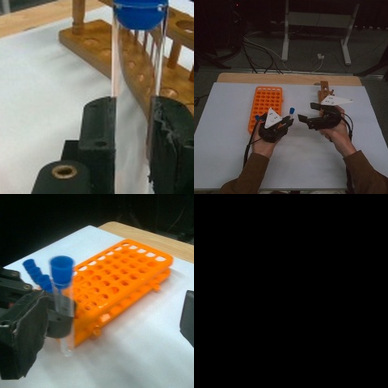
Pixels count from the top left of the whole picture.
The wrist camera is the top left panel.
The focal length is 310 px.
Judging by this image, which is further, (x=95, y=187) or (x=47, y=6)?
(x=47, y=6)

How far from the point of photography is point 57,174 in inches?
2.76

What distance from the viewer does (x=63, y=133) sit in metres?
0.27

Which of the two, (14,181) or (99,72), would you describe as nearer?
(14,181)

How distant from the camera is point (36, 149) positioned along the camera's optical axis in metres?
0.25

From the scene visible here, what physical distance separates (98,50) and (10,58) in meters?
0.10

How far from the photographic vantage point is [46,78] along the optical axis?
330 millimetres

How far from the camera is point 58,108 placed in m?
0.29

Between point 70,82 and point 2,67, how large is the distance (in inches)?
3.14

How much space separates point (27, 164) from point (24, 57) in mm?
159

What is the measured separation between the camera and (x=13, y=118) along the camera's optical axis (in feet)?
0.92

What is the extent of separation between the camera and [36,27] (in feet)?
1.52

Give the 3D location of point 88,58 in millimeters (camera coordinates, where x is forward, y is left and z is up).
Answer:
(354, 10, 43)

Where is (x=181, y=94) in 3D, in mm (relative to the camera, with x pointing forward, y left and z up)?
(299, -83, 3)

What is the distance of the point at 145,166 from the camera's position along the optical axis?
0.09m

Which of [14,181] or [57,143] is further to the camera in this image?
[57,143]

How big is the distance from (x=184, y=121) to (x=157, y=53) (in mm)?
23
